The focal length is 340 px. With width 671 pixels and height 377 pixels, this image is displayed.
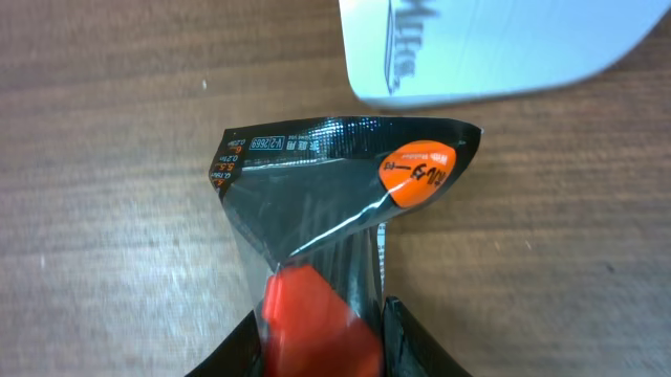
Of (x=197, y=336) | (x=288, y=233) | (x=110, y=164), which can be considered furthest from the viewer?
(x=110, y=164)

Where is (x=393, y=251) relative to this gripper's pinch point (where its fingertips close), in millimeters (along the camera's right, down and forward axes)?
(21, -14, 18)

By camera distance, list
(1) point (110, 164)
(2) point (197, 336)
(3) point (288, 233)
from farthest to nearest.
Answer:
(1) point (110, 164) > (2) point (197, 336) > (3) point (288, 233)

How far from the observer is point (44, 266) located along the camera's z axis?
0.410ft

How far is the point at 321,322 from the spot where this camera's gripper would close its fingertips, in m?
0.02

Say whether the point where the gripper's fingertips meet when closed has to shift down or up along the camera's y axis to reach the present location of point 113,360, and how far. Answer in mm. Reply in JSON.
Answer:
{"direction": "down", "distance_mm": 23}

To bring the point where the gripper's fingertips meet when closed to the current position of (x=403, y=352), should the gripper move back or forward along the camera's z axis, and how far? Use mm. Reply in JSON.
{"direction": "back", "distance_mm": 26}

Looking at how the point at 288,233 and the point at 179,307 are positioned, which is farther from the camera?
the point at 179,307

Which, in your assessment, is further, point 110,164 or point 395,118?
point 110,164

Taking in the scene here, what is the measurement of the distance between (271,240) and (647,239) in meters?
0.12

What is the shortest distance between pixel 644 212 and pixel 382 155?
92 millimetres

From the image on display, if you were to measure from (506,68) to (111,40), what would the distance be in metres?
0.16

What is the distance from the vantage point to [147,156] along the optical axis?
0.13 meters

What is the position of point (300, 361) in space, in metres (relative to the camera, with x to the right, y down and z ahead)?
(-0.007, 0.039, 0.075)

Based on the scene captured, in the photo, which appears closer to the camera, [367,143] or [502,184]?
[367,143]

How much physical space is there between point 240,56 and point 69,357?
12.7 centimetres

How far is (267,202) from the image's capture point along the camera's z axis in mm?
90

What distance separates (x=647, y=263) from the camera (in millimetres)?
104

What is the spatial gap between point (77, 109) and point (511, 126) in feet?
0.57

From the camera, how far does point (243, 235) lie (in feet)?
0.30

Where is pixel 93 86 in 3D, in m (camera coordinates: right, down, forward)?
(-0.103, -0.044, 0.145)

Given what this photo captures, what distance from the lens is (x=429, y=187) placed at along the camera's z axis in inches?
3.18

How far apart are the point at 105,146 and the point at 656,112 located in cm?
20.5

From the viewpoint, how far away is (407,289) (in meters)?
0.11

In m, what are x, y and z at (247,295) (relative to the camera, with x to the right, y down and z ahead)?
(-0.028, 0.036, 0.114)

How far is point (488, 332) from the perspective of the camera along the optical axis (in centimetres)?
10.3

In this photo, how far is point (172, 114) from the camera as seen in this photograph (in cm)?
13.7
